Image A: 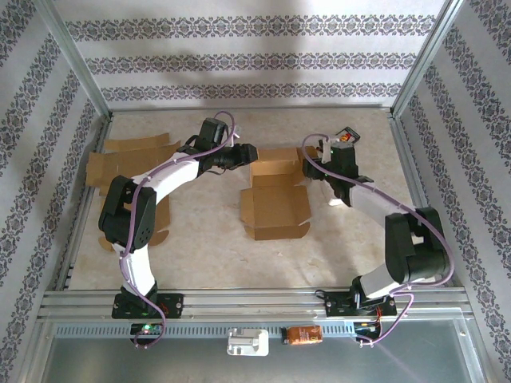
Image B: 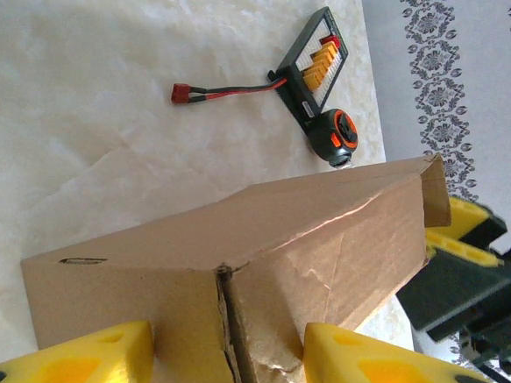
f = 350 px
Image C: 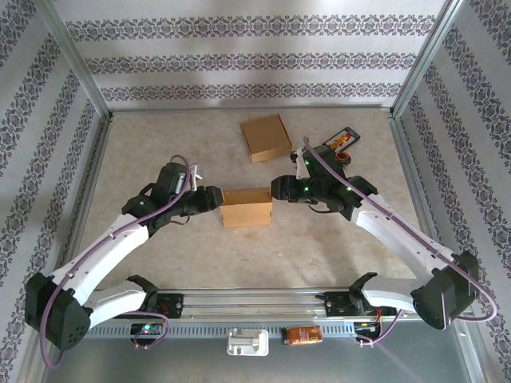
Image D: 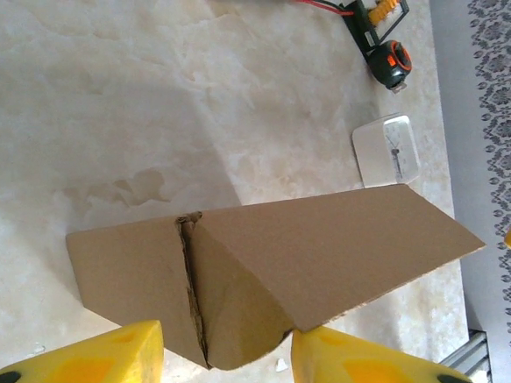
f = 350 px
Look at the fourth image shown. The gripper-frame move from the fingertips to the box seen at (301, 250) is 2.5 centimeters right, 0.8 centimeters up and 3.2 centimeters forward.
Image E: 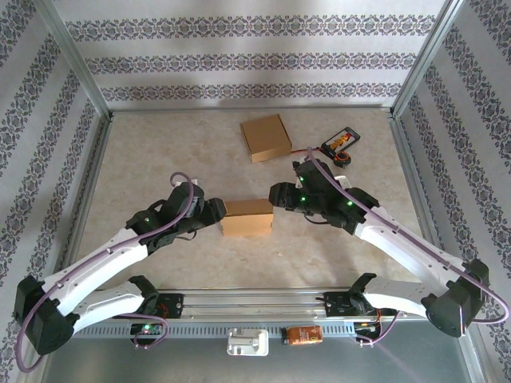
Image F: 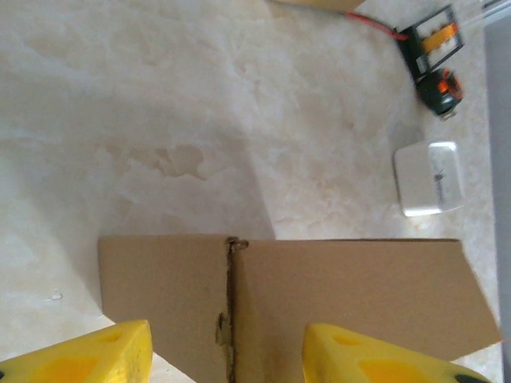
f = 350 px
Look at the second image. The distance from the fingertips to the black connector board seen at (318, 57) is 37.5 centimeters.
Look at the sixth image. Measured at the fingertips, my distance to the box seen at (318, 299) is 3.9 centimeters.
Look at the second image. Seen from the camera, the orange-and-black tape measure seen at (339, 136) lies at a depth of 36.3 centimeters.
